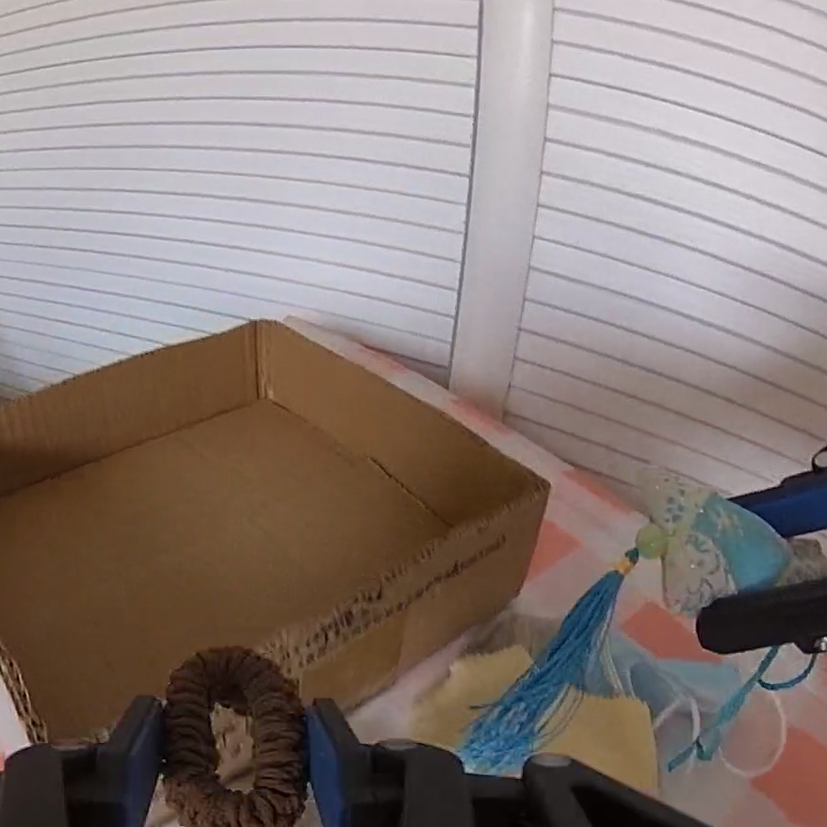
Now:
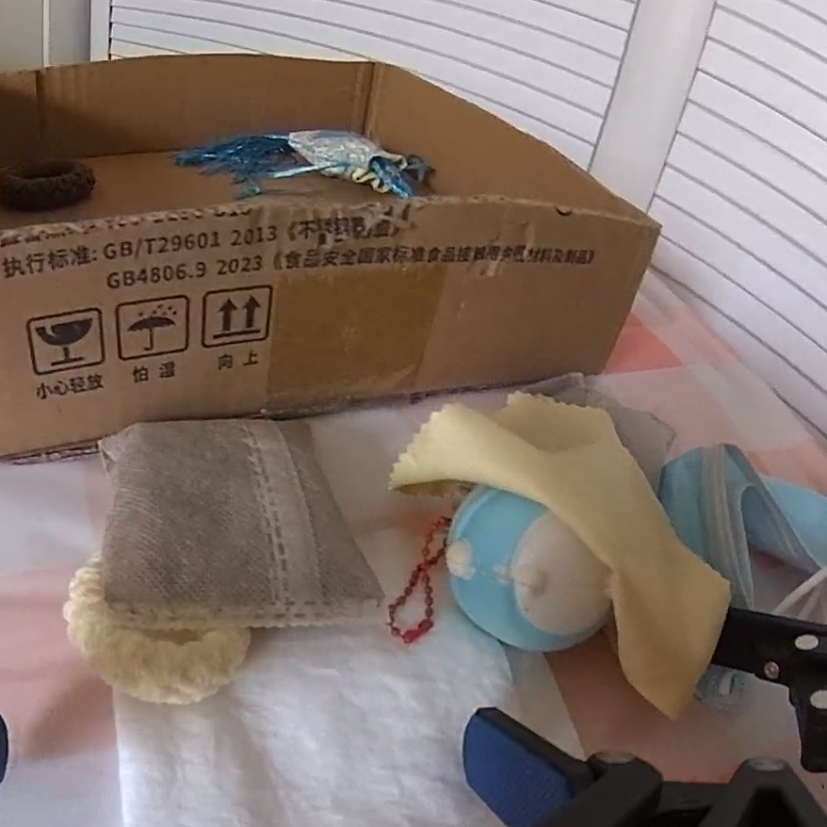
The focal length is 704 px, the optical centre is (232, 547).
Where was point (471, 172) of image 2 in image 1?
[372, 430]
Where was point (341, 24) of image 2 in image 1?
[191, 237]
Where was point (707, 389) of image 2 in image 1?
[601, 556]
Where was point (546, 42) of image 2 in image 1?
[389, 228]
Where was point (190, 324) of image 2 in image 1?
hidden
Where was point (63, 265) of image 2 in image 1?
hidden
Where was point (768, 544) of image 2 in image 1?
[673, 702]
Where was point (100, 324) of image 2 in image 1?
hidden
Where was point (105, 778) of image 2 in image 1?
out of view
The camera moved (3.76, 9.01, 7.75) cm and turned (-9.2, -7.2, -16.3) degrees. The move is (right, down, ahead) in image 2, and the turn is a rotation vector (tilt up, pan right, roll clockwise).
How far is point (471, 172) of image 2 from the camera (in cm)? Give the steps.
In image 1: (372, 430)
Lens distortion: too large to triangulate
Estimated depth ≈ 30.5 cm
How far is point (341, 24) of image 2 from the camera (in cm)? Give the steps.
In image 1: (191, 237)
Lens distortion: too large to triangulate
Estimated depth ≈ 51.7 cm
